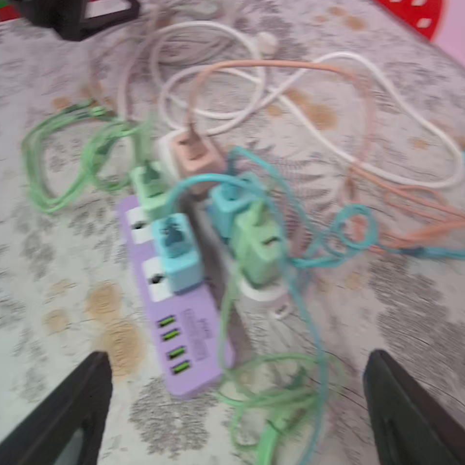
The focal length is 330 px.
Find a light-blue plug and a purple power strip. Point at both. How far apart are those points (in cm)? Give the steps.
Light-blue plug: at (173, 236), depth: about 22.5 cm
Purple power strip: at (190, 307), depth: about 24.6 cm
Gap in the image plane: about 5.4 cm
Depth gap = 24.6 - 22.5 = 2.1 cm
Total distance = sqrt(gap in the image plane^2 + depth gap^2) = sqrt(5.4^2 + 2.1^2) = 5.8 cm
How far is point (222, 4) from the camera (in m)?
0.499
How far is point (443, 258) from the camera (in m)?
0.307
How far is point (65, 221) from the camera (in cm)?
31.7
